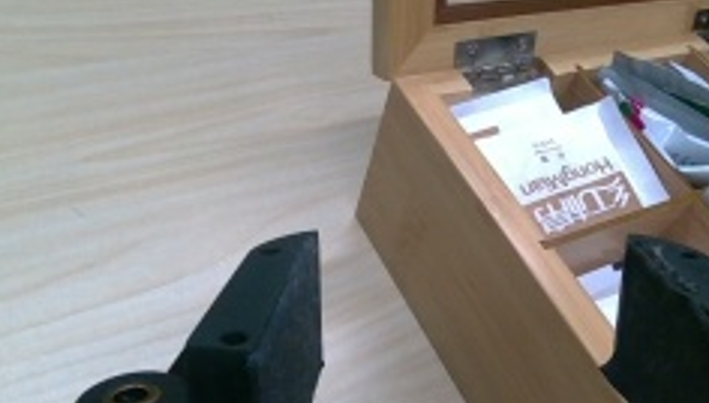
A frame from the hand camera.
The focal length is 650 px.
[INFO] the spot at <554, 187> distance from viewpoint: 22.1 cm
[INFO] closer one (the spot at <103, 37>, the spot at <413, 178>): the spot at <413, 178>
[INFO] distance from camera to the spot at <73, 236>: 25.3 cm
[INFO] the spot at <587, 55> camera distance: 26.2 cm
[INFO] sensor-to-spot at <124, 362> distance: 22.2 cm
